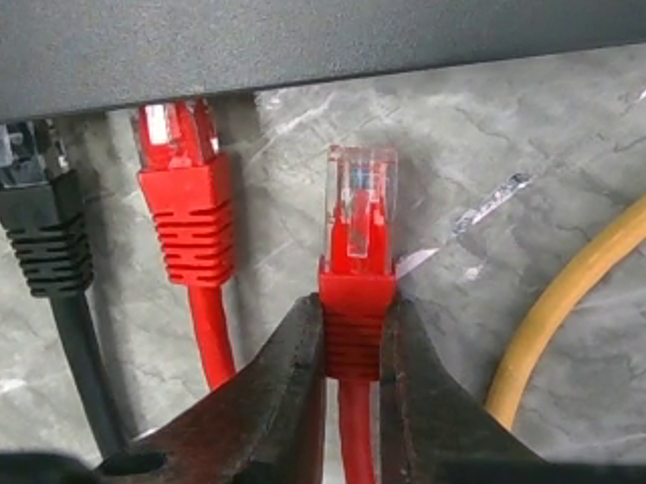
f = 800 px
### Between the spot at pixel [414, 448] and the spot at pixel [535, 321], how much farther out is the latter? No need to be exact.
6 cm

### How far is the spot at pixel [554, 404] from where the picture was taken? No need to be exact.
15 cm

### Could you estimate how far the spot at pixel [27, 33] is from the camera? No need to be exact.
12 cm

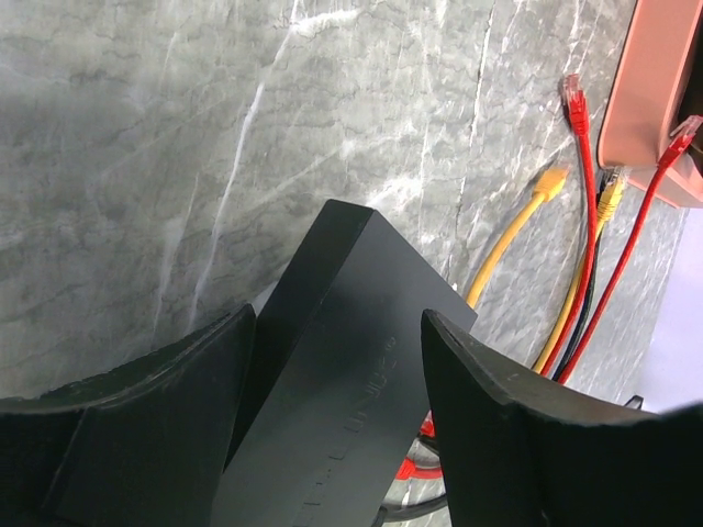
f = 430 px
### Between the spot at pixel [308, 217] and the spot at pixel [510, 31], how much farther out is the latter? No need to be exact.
5 cm

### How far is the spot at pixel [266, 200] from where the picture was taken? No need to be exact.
15 cm

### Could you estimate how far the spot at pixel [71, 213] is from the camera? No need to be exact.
11 cm

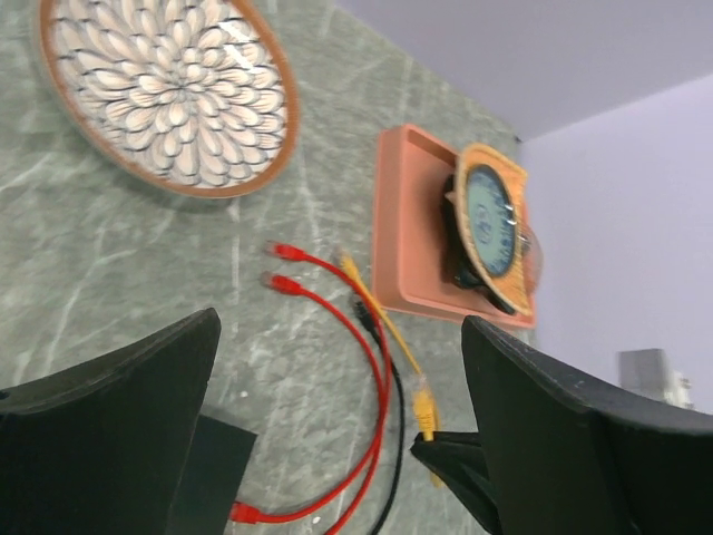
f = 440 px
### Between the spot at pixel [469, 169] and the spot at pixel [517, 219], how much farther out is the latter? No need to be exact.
8 cm

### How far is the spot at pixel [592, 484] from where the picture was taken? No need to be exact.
7 cm

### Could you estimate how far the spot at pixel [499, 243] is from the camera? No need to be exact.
61 cm

